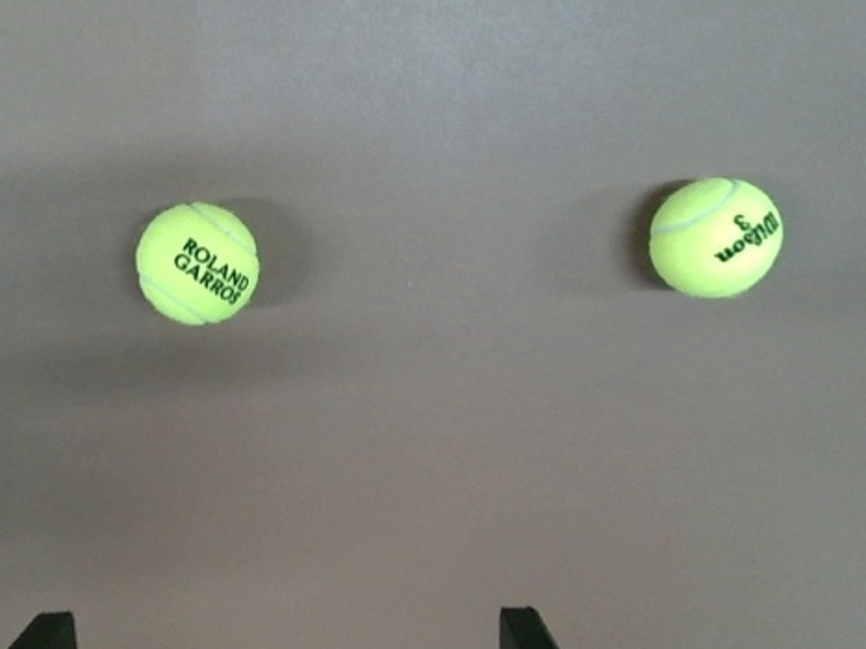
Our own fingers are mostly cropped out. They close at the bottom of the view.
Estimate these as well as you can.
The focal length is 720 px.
The horizontal and vertical correction to target the yellow-green tennis ball at (716, 232) is 219 millimeters to the right and 103 millimeters up.
Only counting the approach direction, the yellow-green tennis ball at (716, 232) is forward of the fingertip plane by 233 millimeters.
